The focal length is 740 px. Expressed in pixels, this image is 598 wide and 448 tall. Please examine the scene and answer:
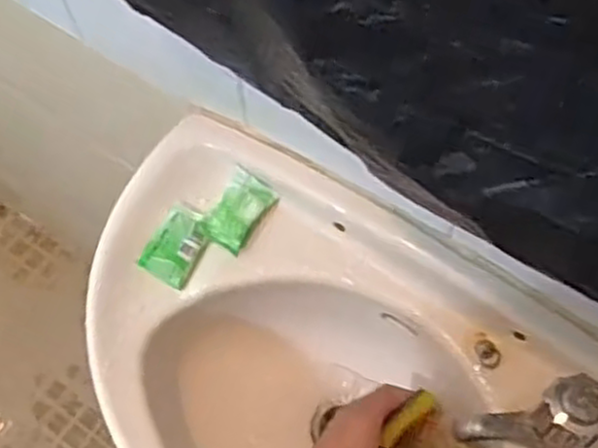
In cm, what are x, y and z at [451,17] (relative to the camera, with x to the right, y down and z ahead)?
(6.5, -8.7, 31.6)

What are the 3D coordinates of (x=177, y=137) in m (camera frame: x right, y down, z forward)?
(-0.109, -0.077, 0.674)

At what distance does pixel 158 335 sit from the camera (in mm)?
616

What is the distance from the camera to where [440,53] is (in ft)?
1.085

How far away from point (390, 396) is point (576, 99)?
1.121 feet

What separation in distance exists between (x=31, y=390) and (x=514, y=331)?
131.1cm

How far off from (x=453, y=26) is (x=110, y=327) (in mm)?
405

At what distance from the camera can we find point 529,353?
576 mm

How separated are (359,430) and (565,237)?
0.269m

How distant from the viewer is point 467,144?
0.352 metres

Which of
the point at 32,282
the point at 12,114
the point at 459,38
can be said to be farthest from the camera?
the point at 12,114

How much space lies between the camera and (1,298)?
1.717 metres

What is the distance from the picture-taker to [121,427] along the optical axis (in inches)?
22.80

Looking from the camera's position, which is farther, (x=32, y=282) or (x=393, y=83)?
(x=32, y=282)

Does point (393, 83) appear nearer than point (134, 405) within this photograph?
Yes

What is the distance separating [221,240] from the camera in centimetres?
63.0

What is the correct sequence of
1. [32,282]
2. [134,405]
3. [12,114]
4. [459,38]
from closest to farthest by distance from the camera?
[459,38] < [134,405] < [32,282] < [12,114]

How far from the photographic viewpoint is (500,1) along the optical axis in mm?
301

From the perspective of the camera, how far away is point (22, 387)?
5.311ft

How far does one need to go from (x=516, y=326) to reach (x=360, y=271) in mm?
142

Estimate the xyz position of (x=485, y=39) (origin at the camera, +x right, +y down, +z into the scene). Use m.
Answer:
(0.079, -0.078, 0.314)

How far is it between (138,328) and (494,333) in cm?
29.1

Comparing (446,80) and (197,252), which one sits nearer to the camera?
(446,80)
